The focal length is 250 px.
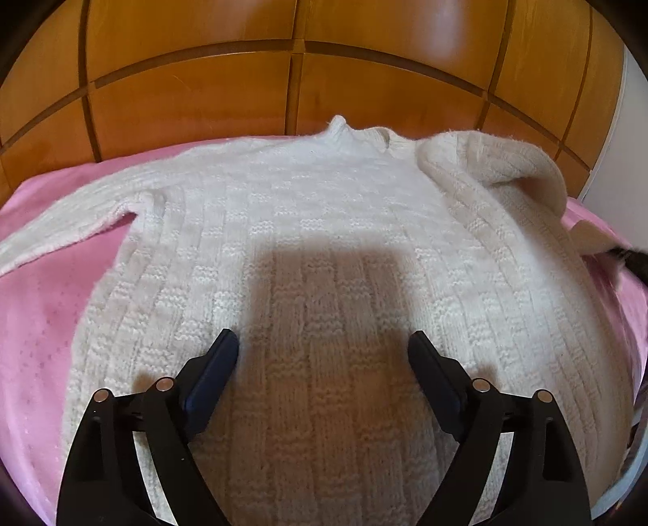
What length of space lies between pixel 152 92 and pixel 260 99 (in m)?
0.185

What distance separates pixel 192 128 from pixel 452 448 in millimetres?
478

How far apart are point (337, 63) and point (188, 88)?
0.234 m

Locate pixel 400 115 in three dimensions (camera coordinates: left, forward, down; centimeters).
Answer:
(-13.4, 36.8, -27.4)

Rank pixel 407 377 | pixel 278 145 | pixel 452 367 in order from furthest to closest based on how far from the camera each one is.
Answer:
pixel 278 145 → pixel 407 377 → pixel 452 367

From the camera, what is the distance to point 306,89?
0.315 m

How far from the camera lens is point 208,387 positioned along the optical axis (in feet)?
0.239

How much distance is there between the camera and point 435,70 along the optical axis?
298mm

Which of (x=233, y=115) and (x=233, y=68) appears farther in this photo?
(x=233, y=115)

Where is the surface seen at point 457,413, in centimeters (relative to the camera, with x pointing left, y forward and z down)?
(-4.1, 6.1, 4.5)

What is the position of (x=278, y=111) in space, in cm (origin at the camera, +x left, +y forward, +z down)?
(7.5, 33.7, -25.1)

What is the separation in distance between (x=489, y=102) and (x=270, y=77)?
42.7 centimetres

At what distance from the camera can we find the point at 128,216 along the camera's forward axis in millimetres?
171

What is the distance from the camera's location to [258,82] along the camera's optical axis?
29.1cm

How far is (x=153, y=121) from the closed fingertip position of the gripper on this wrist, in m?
0.427

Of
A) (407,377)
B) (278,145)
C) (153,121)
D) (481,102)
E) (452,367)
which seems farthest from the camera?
(481,102)

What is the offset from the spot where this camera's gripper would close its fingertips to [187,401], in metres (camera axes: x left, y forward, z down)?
(0.043, -0.069, 0.007)

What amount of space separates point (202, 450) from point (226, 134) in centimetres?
41.9

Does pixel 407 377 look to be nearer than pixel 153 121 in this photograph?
Yes

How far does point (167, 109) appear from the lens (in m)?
0.279

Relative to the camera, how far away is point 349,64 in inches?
11.43

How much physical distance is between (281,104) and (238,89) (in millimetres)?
75

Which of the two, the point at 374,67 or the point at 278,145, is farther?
the point at 374,67

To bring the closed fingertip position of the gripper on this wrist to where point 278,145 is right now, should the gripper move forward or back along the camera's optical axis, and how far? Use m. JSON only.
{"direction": "forward", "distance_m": 0.094}

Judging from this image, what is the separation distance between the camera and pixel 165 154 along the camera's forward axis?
28.1 cm

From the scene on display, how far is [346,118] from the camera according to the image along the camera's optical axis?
0.365 metres

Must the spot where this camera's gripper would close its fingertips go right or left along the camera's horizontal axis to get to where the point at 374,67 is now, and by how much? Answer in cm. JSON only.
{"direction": "right", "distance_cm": 7.9}
